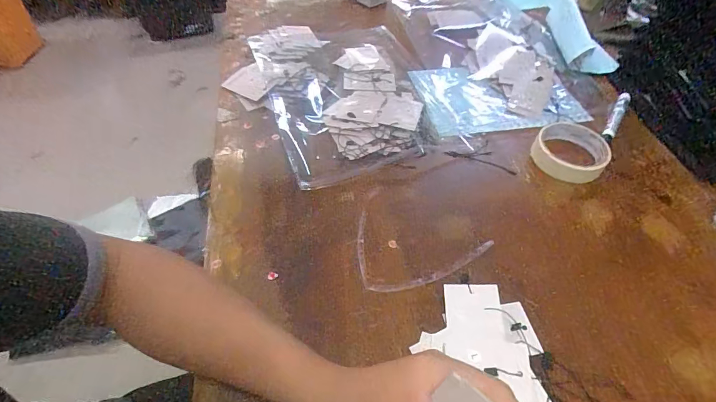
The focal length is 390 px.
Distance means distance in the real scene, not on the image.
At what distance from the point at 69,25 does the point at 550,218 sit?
244.7 cm

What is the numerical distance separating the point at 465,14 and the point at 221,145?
0.51 meters

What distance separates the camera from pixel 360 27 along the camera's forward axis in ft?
2.40

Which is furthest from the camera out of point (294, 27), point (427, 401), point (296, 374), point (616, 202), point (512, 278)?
point (294, 27)

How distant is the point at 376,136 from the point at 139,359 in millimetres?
998

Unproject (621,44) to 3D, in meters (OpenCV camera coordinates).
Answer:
(0.444, -0.263, 0.648)

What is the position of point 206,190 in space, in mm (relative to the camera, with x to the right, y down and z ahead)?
(-491, -33, 1254)

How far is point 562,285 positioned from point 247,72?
505mm

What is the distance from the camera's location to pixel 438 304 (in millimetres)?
371

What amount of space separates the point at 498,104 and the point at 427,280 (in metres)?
0.31

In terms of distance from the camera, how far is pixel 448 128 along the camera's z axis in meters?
0.53

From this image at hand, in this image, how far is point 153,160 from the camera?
2.02 metres

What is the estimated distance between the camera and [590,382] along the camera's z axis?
332 millimetres

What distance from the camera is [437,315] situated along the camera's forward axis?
0.36m

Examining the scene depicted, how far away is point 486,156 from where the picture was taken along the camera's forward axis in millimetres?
506

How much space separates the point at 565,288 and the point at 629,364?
0.264 feet

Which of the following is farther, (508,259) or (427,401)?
(508,259)

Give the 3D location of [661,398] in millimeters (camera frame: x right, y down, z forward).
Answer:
(257, 167, 324)

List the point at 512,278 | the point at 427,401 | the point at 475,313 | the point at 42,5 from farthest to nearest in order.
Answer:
1. the point at 42,5
2. the point at 512,278
3. the point at 475,313
4. the point at 427,401

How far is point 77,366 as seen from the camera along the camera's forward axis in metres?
1.02

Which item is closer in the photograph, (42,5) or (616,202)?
(616,202)

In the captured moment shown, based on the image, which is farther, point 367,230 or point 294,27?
point 294,27

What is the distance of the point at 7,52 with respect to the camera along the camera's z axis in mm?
1906
